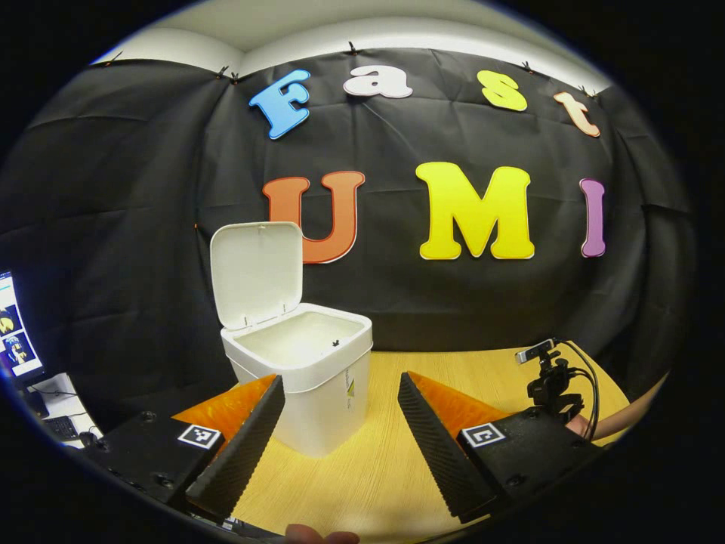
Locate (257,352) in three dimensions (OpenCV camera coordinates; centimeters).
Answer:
(-18.3, 16.0, 37.4)

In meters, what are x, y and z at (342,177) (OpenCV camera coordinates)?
(-0.055, -0.309, 0.649)

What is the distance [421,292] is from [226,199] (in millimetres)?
698

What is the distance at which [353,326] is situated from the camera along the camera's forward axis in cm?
42.4

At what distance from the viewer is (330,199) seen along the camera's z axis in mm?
668

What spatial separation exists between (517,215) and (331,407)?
67.6cm

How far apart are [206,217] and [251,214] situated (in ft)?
0.555

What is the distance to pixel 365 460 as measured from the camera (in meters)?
0.322

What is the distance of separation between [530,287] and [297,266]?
63.5 cm

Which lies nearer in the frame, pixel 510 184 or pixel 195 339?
pixel 510 184

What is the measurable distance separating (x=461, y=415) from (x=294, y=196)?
722 mm

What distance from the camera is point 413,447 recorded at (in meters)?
0.348

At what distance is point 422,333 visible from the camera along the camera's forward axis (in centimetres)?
69.5

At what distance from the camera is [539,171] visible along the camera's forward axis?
0.506 metres

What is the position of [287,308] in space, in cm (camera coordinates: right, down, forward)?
(-14.8, 8.2, 45.4)

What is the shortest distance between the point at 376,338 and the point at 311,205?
0.501 m

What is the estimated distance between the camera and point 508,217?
56.5 cm

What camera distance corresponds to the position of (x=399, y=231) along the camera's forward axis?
0.643 meters

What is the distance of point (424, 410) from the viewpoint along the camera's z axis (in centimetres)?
9.4

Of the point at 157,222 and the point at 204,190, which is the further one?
the point at 204,190
